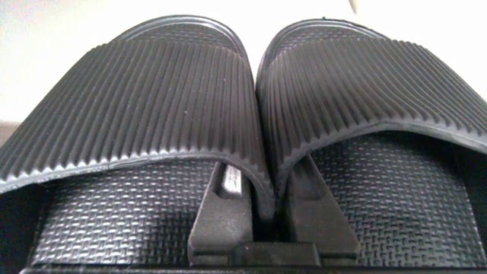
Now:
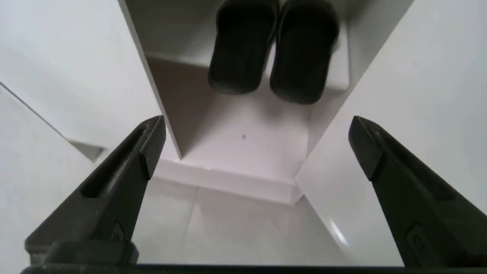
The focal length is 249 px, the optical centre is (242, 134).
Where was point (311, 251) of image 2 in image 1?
out of view
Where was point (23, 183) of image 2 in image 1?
out of view
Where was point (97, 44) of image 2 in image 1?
out of view
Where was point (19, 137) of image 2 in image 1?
out of view
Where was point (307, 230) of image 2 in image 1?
out of view
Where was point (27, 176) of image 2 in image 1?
out of view
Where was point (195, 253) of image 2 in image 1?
out of view
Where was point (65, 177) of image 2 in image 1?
out of view
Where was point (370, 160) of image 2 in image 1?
on the gripper
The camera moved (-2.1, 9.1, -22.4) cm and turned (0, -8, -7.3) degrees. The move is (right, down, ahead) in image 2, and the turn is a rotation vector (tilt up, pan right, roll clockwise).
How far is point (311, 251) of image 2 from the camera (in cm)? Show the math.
Match in image 1: out of view, so can't triangulate
Depth by eye ~ 60.9 cm
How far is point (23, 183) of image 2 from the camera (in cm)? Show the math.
Match in image 1: out of view, so can't triangulate
Depth by eye ~ 65.5 cm
